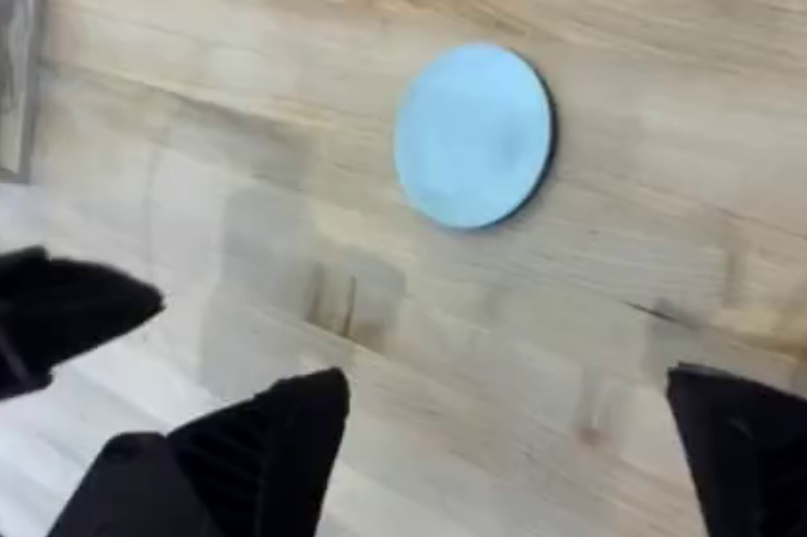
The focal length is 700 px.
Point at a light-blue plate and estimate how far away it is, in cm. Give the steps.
Pixel: (477, 127)
Endpoints: (473, 44), (473, 228)
Span in pixels = 228 − 44 = 184 px
Actual span ≈ 11.4 cm
Depth = focal length × actual span / span in pixels = 700 × 11.4 / 184 = 43.4 cm
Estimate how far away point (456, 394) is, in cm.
47.1
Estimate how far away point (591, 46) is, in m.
0.41
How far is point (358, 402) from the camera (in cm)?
51.0
